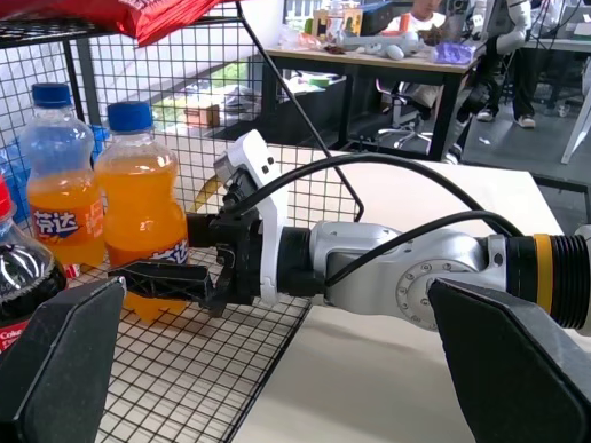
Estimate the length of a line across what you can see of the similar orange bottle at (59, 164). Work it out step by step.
Physical size ≈ 14.9 cm
Opposite edges: (49, 83), (72, 266)
Apparent size = √((72 - 49)² + (266 - 83)²) = 184 px
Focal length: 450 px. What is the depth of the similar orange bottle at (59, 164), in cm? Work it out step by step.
Depth = focal length × physical size / apparent size = 450 × 14.9 / 184 = 36.4 cm
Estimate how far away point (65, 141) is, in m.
0.363
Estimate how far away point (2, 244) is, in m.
0.215
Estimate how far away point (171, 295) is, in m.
0.318
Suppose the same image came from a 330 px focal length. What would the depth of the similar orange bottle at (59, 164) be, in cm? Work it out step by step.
Depth = focal length × physical size / apparent size = 330 × 14.9 / 184 = 26.7 cm
